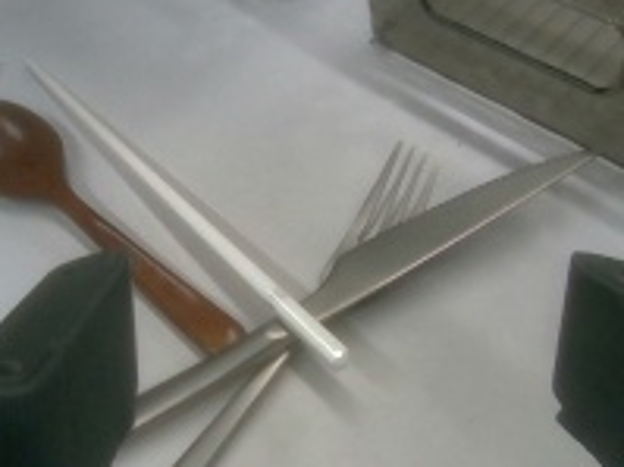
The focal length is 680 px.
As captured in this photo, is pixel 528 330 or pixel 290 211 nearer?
pixel 528 330

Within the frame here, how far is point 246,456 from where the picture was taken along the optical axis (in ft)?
0.709

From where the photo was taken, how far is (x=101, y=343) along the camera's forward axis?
84 mm

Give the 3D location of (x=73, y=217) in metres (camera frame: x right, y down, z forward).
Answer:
(-0.098, -0.006, 0.276)

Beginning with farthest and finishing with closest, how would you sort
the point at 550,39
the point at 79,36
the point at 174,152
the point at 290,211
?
the point at 79,36 > the point at 174,152 > the point at 290,211 > the point at 550,39

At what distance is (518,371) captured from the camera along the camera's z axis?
219mm

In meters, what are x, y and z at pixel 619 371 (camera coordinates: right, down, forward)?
(0.039, 0.018, 0.088)

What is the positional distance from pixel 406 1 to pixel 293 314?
137 mm

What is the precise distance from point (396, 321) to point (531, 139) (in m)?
0.093

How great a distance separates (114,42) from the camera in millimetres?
343

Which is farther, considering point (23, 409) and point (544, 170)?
point (544, 170)

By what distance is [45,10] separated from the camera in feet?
1.203

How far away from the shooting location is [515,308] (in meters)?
0.231

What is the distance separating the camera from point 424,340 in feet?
0.752

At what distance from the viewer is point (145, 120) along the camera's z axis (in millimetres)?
309

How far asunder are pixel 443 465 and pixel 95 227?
0.160 meters

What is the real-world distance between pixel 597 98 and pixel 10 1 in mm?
312

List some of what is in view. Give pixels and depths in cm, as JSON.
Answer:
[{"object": "crossed knife", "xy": [437, 230], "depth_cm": 23.2}]
